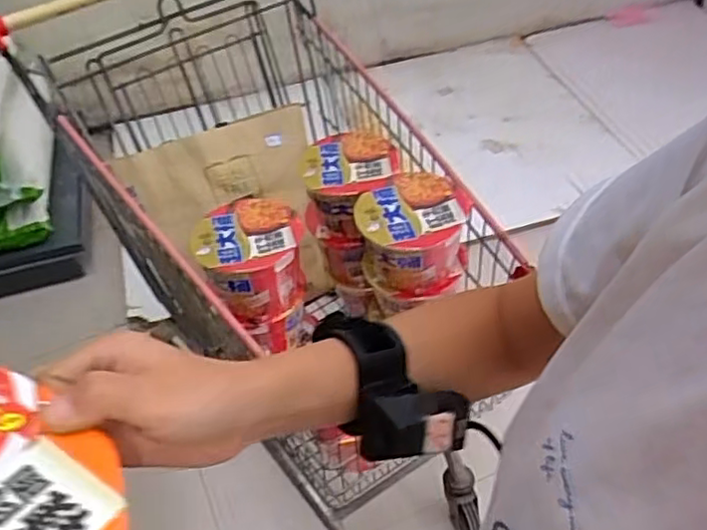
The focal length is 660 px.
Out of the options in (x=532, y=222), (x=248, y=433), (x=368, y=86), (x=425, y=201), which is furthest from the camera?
(x=532, y=222)

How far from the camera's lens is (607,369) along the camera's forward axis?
0.28 m

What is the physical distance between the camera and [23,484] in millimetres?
255

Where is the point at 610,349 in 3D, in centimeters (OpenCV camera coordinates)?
(10.9, 3.6, 28.0)

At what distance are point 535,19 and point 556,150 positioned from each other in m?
0.67

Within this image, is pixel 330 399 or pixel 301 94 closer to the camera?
pixel 330 399

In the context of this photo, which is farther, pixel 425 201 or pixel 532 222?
pixel 532 222

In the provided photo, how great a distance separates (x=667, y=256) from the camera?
0.859ft

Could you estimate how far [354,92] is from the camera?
108.9cm

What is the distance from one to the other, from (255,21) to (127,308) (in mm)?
958

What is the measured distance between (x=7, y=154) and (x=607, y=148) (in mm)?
1715

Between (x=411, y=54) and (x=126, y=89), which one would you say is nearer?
(x=126, y=89)

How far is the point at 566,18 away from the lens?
244.0 centimetres

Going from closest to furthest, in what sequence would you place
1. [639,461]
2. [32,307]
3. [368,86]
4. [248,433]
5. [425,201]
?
[639,461] < [248,433] < [425,201] < [368,86] < [32,307]

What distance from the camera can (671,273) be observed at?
25.6 cm

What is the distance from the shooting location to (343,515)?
3.853 feet

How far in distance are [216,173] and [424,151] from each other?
0.35 m

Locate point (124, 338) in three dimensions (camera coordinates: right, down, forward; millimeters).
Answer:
(-106, 34, 307)

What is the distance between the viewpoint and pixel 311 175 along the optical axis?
3.073 ft

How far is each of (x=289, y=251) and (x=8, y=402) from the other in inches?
22.53

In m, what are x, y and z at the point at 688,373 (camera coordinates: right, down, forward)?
(0.119, 0.038, 0.234)

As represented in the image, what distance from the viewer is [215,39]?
3.632 feet

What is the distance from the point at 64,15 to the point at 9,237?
891mm
